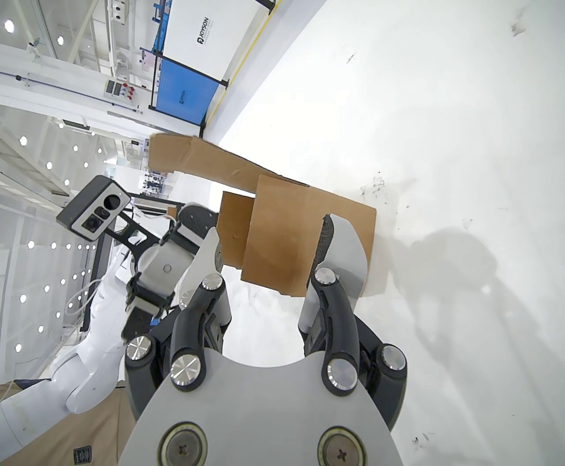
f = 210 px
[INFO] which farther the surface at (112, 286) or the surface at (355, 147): surface at (112, 286)
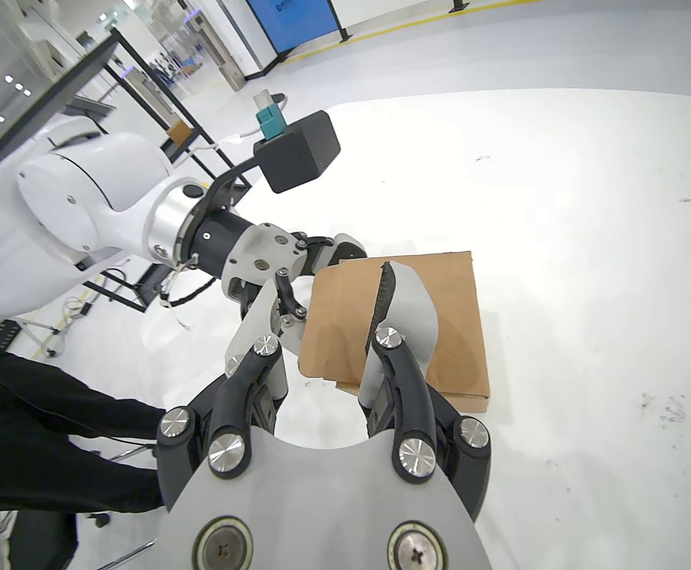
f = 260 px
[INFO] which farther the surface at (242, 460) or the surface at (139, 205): surface at (139, 205)
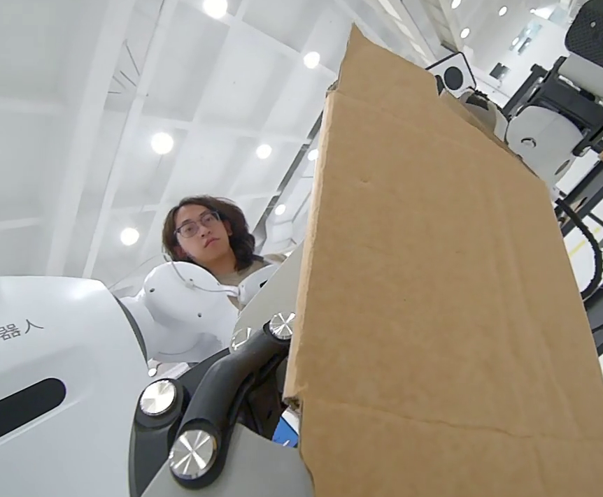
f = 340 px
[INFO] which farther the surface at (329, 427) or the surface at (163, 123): surface at (163, 123)
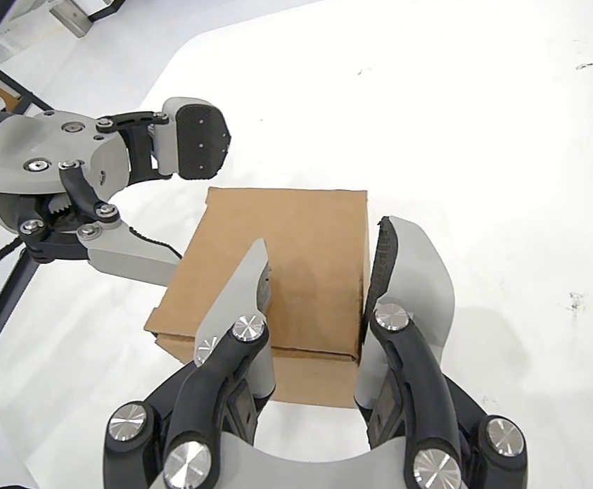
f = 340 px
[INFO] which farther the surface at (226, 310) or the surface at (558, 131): surface at (558, 131)
